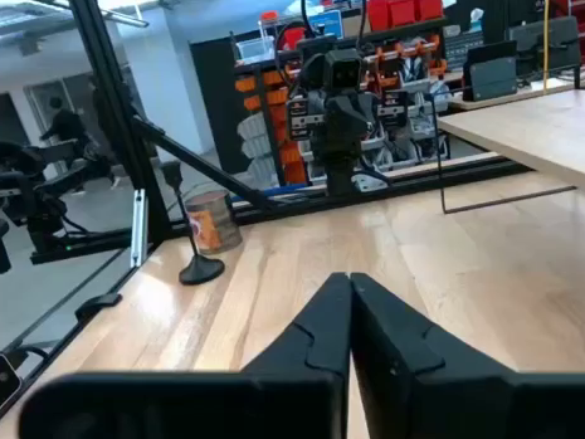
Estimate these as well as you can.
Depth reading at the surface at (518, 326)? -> 349 millimetres
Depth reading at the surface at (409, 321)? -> 74 millimetres
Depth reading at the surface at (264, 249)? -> 651 millimetres
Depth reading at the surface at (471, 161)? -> 783 millimetres
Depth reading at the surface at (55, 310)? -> 2850 millimetres
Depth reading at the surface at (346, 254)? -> 566 millimetres
